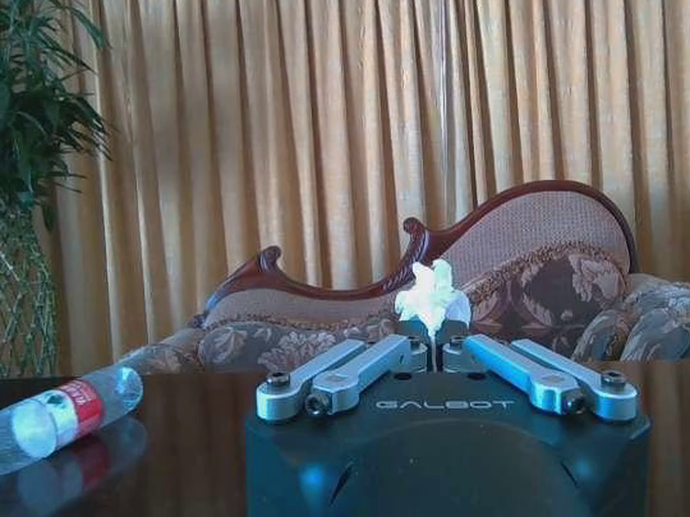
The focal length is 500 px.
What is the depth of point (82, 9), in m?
2.517
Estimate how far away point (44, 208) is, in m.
2.047
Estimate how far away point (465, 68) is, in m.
2.408
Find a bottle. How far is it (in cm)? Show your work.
Location: (64, 414)
Opposite edges: (53, 388), (76, 439)
Apparent size = sqrt((76 - 53)**2 + (439 - 388)**2) = 56 px
Physical size ~ 6.1 cm
Depth = focal length * physical size / apparent size = 500 * 6.1 / 56 = 54.5 cm
